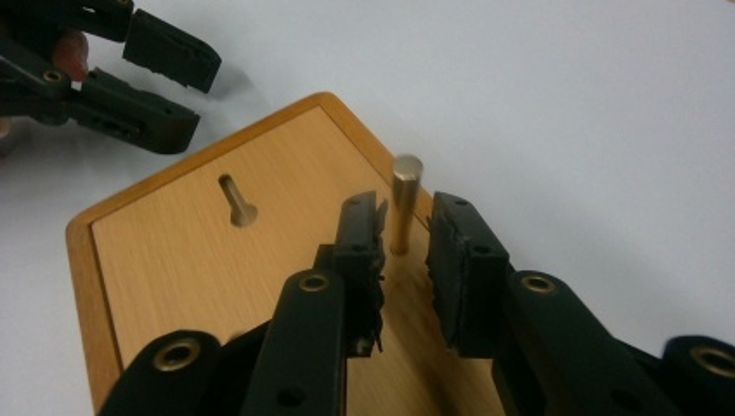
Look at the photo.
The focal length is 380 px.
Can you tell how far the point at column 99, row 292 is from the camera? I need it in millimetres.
Around 125 mm.
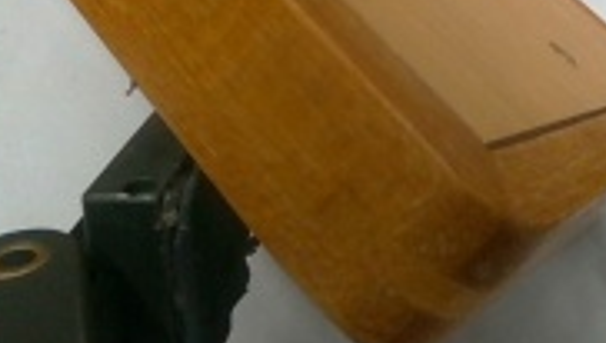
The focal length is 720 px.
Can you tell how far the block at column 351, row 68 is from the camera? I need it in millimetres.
Around 53 mm.
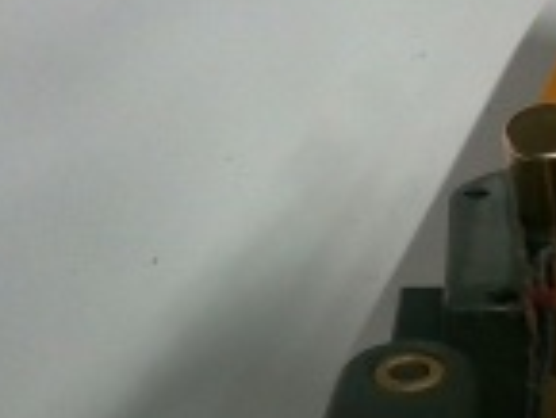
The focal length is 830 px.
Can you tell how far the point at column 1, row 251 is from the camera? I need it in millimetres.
Around 123 mm.
